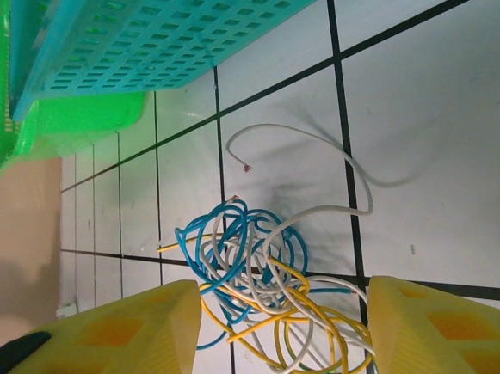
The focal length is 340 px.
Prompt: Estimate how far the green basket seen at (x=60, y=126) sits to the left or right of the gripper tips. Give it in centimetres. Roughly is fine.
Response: left 17 centimetres

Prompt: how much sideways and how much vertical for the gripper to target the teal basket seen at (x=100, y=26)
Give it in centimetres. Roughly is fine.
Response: left 7 centimetres; up 6 centimetres

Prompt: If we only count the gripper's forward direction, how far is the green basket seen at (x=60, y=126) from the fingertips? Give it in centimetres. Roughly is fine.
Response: 19 centimetres

